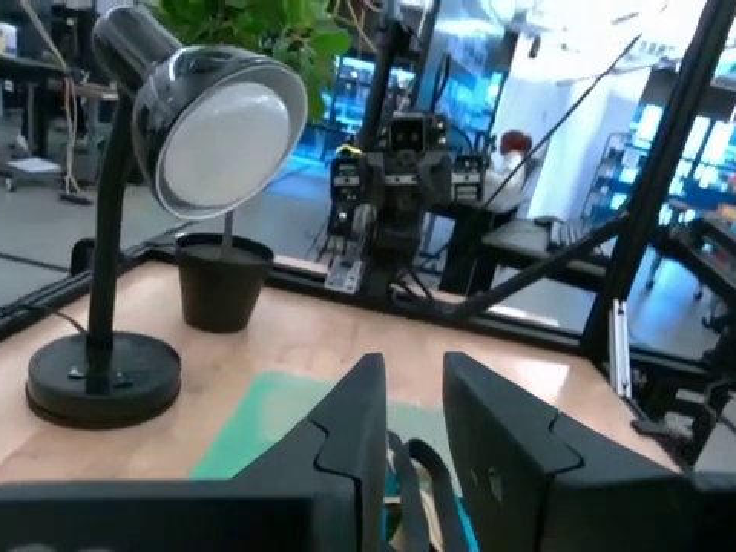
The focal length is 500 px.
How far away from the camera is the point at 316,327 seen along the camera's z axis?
27.02 inches

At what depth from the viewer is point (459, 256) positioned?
1.304 metres

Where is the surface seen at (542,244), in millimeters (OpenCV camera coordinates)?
(461, -83, 1319)

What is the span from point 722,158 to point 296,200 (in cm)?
411.9

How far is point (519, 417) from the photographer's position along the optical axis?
2.88 inches

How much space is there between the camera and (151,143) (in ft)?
0.969

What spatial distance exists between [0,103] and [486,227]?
5.387 meters

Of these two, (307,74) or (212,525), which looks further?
(307,74)

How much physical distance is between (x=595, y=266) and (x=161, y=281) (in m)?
0.946

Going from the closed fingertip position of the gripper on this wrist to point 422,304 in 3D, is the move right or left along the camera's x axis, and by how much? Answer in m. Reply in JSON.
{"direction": "right", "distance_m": 0.080}

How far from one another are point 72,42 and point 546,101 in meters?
3.936

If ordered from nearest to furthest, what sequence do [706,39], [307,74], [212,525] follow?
[212,525] < [307,74] < [706,39]

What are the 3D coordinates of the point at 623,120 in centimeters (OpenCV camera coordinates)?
(210.1, -128.2, 409.2)

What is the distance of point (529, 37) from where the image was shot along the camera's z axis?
434.3 cm

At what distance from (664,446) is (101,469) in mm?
590

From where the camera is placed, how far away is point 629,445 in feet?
1.849

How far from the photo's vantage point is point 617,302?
77.2 centimetres

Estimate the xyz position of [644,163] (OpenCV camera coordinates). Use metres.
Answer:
(0.401, -0.163, 0.719)

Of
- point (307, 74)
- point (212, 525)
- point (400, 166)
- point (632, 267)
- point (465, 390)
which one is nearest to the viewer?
point (212, 525)

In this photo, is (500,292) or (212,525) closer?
(212,525)

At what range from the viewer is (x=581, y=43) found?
4253 millimetres

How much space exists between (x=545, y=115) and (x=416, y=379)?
4201mm

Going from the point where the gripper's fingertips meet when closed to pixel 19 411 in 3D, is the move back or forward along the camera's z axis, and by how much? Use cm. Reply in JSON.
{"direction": "forward", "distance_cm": 28.9}

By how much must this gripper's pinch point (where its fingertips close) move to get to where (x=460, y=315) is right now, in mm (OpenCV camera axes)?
(140, 43, 694)

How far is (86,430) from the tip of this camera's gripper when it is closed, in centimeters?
38.6

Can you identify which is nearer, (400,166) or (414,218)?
(400,166)

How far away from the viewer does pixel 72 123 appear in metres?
4.059
